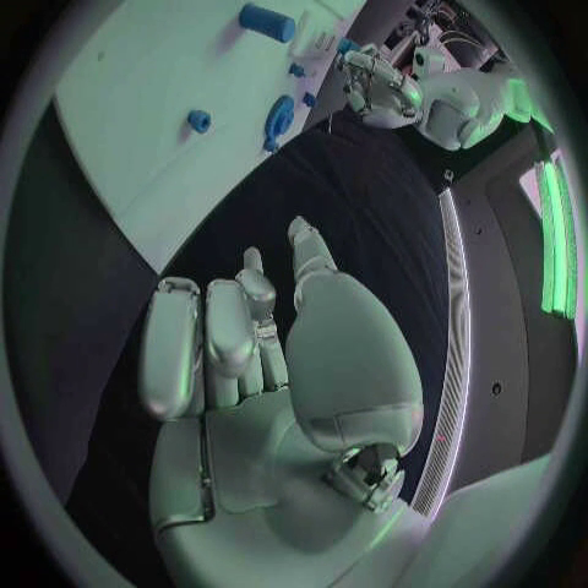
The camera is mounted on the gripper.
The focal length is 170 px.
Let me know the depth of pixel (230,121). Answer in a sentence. The z-distance from the camera to pixel (230,121) is 132mm.
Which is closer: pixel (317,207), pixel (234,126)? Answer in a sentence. Comparing pixel (317,207) with pixel (234,126), the nearer to the camera is pixel (234,126).
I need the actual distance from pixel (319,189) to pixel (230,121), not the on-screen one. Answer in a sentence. Pixel (319,189) and pixel (230,121) sit about 722mm from each other.
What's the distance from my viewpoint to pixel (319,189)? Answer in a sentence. The depth of pixel (319,189) is 765mm.
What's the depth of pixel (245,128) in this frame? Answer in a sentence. Measured from the camera, pixel (245,128) is 162mm away.
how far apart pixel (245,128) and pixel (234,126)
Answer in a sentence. The distance of pixel (245,128) from pixel (234,126) is about 25mm.
